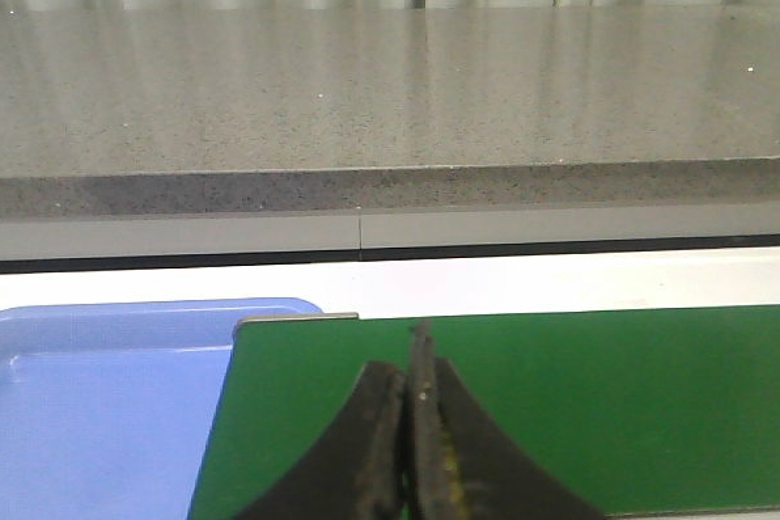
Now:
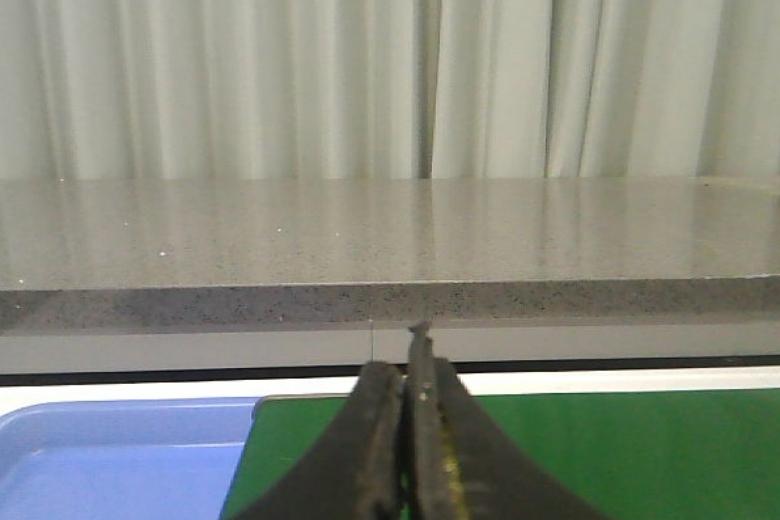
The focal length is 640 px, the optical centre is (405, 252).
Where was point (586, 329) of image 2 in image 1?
[589, 214]
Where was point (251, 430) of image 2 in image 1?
[233, 355]
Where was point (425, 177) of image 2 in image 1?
[420, 6]
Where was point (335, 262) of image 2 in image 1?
[318, 137]
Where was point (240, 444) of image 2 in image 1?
[224, 348]
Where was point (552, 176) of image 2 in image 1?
[563, 4]
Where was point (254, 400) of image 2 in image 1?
[236, 303]
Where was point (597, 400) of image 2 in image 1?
[598, 319]
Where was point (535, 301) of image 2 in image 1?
[537, 186]
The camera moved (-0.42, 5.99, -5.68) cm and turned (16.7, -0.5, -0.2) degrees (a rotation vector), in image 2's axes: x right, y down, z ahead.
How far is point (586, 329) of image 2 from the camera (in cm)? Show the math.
Match in image 1: (589, 214)
Lens distortion: small
With the camera's turn undone = (589, 214) rotated by (-16.7, 0.5, 0.2) degrees = (600, 404)
Parallax in y = 404 − 329 = 75 px
Pixels from centre = 404 − 252 = 152 px
Depth = (focal length × move down − pixels from centre × move ahead) ÷ parallax = (640 × 5.99 − 152 × (-5.68)) ÷ 75 = (3833.6 − (-863.36)) ÷ 75 = 4696.96 ÷ 75 = 62.6 cm
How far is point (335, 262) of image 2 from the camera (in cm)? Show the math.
Match in image 1: (318, 137)
Lens distortion: small
With the camera's turn undone = (318, 137) rotated by (-16.7, 0.5, 0.2) degrees = (325, 325)
Parallax in y = 325 − 262 = 63 px
Pixels from centre = 325 − 252 = 73 px
Depth = (focal length × move down − pixels from centre × move ahead) ÷ parallax = (640 × 5.99 − 73 × (-5.68)) ÷ 63 = (3833.6 − (-414.64)) ÷ 63 = 4248.24 ÷ 63 = 67.4 cm
